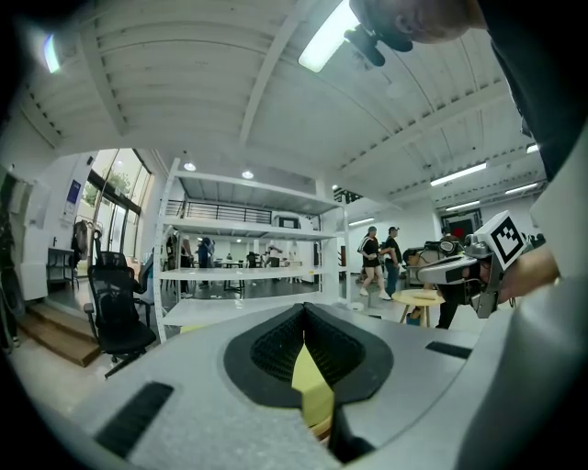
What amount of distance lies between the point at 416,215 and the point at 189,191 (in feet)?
18.34

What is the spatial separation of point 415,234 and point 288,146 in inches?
177.39

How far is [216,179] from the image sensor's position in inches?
42.33

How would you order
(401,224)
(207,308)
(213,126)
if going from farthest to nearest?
1. (401,224)
2. (213,126)
3. (207,308)

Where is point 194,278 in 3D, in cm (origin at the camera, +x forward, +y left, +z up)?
(89.5, 79.7, -33.5)

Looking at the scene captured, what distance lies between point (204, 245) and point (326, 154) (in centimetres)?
361.8

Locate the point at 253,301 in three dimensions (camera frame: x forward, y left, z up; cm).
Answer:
(151.6, 53.8, -79.2)

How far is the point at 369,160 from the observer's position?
2040 mm

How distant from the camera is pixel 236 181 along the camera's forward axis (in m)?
1.16

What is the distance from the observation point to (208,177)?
3.402ft

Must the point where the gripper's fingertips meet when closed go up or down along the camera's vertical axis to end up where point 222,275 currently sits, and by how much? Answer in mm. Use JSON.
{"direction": "down", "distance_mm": 276}

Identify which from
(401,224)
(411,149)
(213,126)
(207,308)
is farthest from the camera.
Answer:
(401,224)

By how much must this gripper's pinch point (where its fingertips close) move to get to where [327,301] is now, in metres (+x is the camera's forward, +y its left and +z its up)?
(1.505, -0.351, -0.776)

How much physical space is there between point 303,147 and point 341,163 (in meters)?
0.85

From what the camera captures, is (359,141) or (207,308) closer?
(207,308)

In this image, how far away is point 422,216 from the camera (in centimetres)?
357.2

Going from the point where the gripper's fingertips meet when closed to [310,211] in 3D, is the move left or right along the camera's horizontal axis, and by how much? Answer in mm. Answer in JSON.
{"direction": "right", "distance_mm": 176}

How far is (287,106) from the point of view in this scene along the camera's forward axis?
129.3cm

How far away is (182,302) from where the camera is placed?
1.13m

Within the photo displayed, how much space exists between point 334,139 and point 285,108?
88.9 centimetres

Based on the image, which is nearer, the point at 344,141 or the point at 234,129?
the point at 234,129

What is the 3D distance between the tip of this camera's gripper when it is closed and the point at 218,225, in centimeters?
115.5

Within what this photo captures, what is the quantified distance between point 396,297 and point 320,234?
3.429ft

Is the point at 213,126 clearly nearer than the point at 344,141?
Yes

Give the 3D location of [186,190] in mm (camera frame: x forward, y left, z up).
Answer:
(1228, 1201, 481)

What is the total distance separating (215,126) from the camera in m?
1.44

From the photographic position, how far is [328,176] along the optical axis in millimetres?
2429
